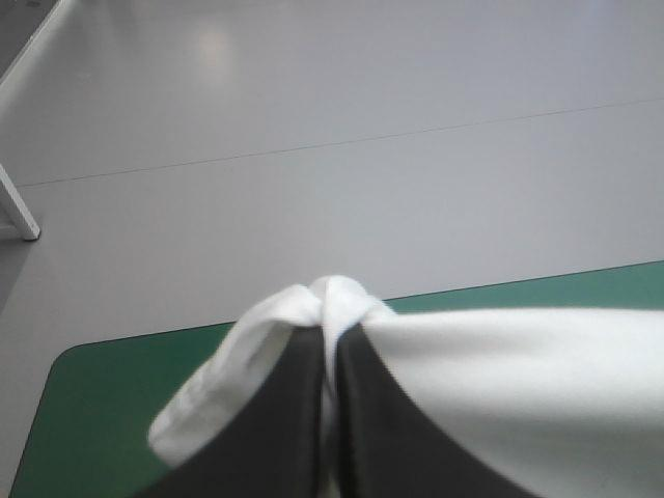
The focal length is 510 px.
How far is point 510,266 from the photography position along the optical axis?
2.383 feet

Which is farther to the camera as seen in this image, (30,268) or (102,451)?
(30,268)

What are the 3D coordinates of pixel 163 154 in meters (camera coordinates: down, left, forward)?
(-0.144, 0.339, 1.062)

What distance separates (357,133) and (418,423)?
0.997m

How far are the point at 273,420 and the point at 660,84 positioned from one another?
4.061ft

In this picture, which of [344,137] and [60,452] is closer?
[60,452]

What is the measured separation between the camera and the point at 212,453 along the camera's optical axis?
0.225 ft

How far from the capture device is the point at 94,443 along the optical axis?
0.591m

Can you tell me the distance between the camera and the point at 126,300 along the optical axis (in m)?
0.749

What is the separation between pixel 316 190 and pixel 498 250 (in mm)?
323

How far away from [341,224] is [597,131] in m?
0.522

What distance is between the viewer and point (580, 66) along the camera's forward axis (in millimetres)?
1156

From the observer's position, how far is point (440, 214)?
32.29 inches

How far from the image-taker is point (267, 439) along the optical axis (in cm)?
7.2

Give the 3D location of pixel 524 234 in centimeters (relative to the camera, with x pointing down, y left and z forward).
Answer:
(1.7, -29.3, 76.9)

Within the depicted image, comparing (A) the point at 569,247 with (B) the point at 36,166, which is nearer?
(A) the point at 569,247

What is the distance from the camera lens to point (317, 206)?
865mm

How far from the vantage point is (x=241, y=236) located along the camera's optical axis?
82.7 cm

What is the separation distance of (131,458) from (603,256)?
656mm

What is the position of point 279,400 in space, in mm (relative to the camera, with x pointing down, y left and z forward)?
(29, 8, 83)

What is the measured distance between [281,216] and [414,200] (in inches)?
8.77
